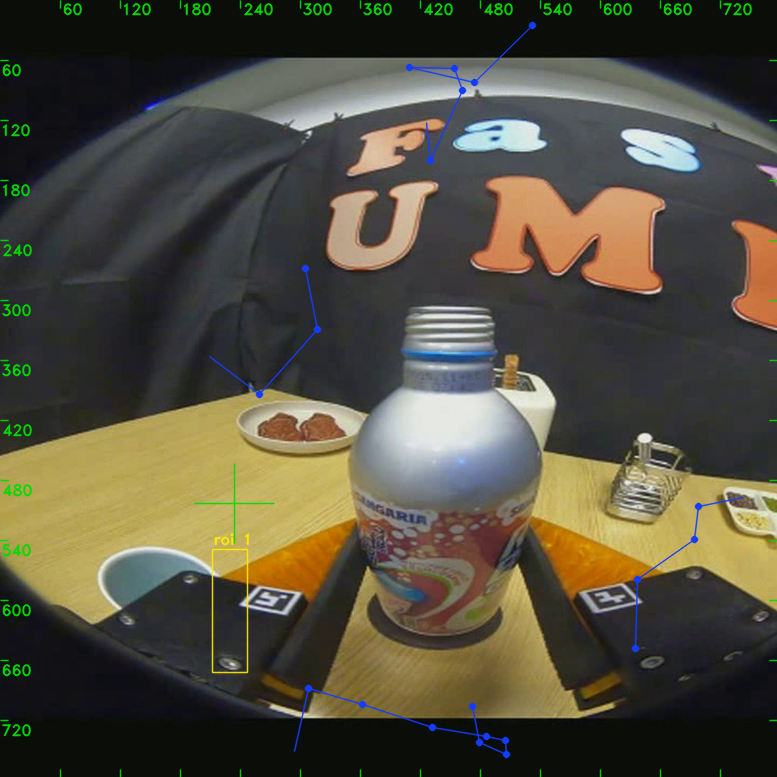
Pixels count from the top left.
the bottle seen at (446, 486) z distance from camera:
95 mm
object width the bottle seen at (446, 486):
61 mm
